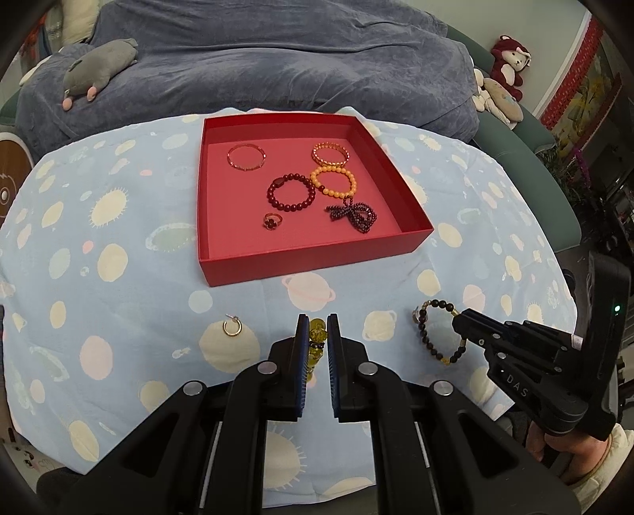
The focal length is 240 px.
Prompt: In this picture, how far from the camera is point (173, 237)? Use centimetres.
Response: 23.4 centimetres, roughly.

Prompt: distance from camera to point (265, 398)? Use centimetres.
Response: Roughly 6.6 centimetres.

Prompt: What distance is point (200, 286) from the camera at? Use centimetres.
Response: I'd estimate 21.7 centimetres.

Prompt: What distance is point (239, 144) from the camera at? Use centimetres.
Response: 32.7 centimetres or so.

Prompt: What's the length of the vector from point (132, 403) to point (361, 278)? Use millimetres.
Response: ~267 millimetres

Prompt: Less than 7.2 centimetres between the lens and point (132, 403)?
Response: No.

